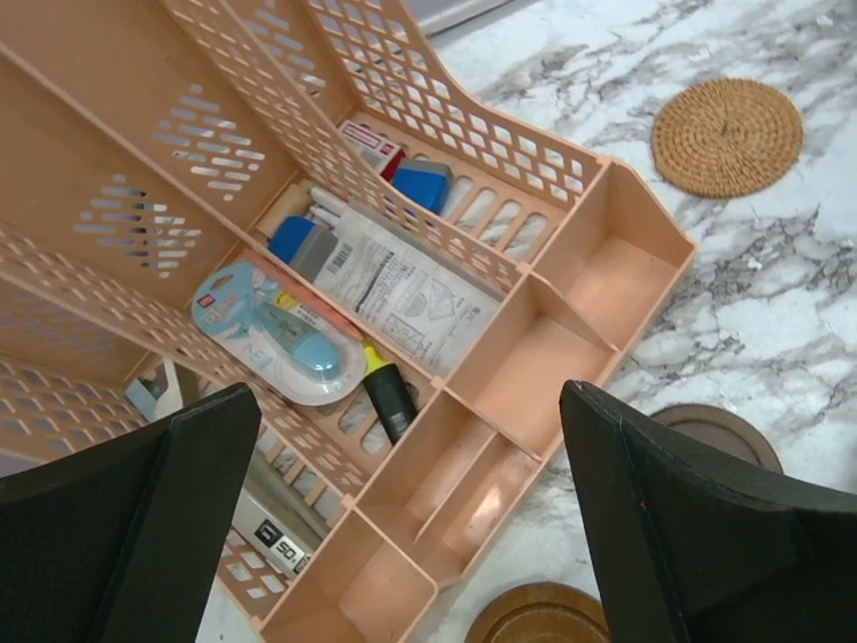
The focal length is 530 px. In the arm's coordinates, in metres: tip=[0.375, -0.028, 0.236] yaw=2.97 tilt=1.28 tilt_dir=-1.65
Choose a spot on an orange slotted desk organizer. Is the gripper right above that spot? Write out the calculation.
Orange slotted desk organizer: pixel (158, 123)
Going straight down, the gripper lands at: (515, 475)
Offset right in the image ≈ -0.206 m
Offset up in the image ≈ 0.223 m
Image right, in the arm's axes = (cos(yaw), sin(yaw)) = (cos(2.97), sin(2.97)) = (-0.985, 0.171)
Image up, in the arm's axes = (-sin(yaw), cos(yaw)) = (-0.171, -0.985)
Move = offset right * image right + offset up * image up = -0.206 * (-0.985, 0.171) + 0.223 * (-0.171, -0.985) = (0.165, -0.255) m
Goal = tip + move = (0.375, -0.028) + (0.165, -0.255) = (0.540, -0.283) m
Distance to move = sqrt(0.165^2 + (-0.255)^2) = 0.304 m
Lined up (within 0.02 m)? 0.304 >= 0.02, so no
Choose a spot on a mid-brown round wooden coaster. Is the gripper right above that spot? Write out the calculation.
Mid-brown round wooden coaster: pixel (710, 425)
Going straight down, the gripper lands at: (515, 475)
Offset right in the image ≈ 0.120 m
Offset up in the image ≈ 0.025 m
Image right, in the arm's axes = (cos(yaw), sin(yaw)) = (cos(2.97), sin(2.97)) = (-0.985, 0.171)
Image up, in the arm's axes = (-sin(yaw), cos(yaw)) = (-0.171, -0.985)
Move = offset right * image right + offset up * image up = 0.120 * (-0.985, 0.171) + 0.025 * (-0.171, -0.985) = (-0.122, -0.004) m
Goal = tip + move = (0.375, -0.028) + (-0.122, -0.004) = (0.253, -0.032) m
Distance to move = sqrt((-0.122)^2 + (-0.004)^2) = 0.122 m
Lined up (within 0.02 m)? 0.122 >= 0.02, so no
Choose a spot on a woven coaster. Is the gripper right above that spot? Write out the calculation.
Woven coaster: pixel (727, 137)
Going straight down, the gripper lands at: (515, 475)
Offset right in the image ≈ 0.169 m
Offset up in the image ≈ 0.226 m
Image right, in the arm's axes = (cos(yaw), sin(yaw)) = (cos(2.97), sin(2.97)) = (-0.985, 0.171)
Image up, in the arm's axes = (-sin(yaw), cos(yaw)) = (-0.171, -0.985)
Move = offset right * image right + offset up * image up = 0.169 * (-0.985, 0.171) + 0.226 * (-0.171, -0.985) = (-0.205, -0.194) m
Goal = tip + move = (0.375, -0.028) + (-0.205, -0.194) = (0.170, -0.222) m
Distance to move = sqrt((-0.205)^2 + (-0.194)^2) = 0.282 m
Lined up (within 0.02 m)? 0.282 >= 0.02, so no
